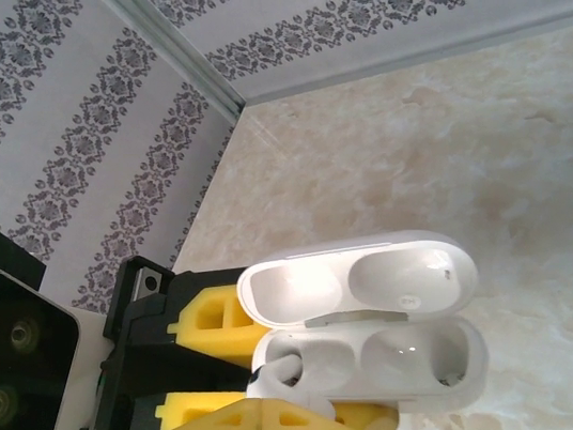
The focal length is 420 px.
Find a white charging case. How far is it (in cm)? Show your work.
Position in the image: (365, 307)
Opposite edges: (260, 341), (458, 316)
Size in pixels = √((458 - 260)² + (341 - 316)²) = 200 px
True size ≈ 5.3 cm
Depth = focal length · true size / size in pixels = 420 · 5.3 / 200 = 11.1 cm
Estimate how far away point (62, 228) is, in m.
0.66
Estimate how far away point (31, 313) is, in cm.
11.3
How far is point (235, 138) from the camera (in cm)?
77.8
